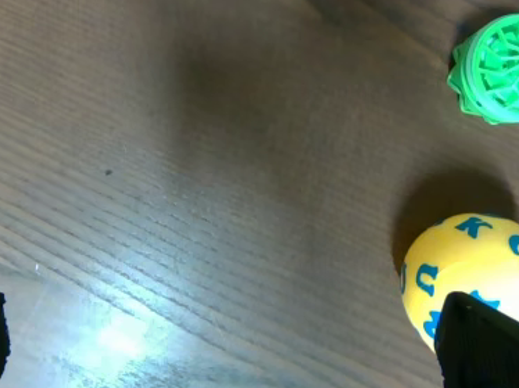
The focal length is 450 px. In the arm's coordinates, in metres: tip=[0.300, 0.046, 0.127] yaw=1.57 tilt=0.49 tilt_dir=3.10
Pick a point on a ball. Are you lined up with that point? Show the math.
Ball: pixel (476, 255)
Spot straight below the gripper: (208, 232)
Error right in the picture ~ 0.107 m
Error up in the picture ~ -0.001 m
Picture right, in the arm's axes = (cos(yaw), sin(yaw)) = (cos(1.57), sin(1.57)) = (0.001, 1.000)
Picture up, in the arm's axes = (-sin(yaw), cos(yaw)) = (-1.000, 0.001)
Move = error right * picture right + error up * picture up = 0.107 * (0.001, 1.000) + (-0.001) * (-1.000, 0.001) = (0.001, 0.107) m
Target = tip + move = (0.300, 0.046) + (0.001, 0.107) = (0.301, 0.153) m
Length of the move = sqrt(0.001**2 + 0.107**2) = 0.107 m
Lined up (within 0.02 m)? 0.107 >= 0.02, so no
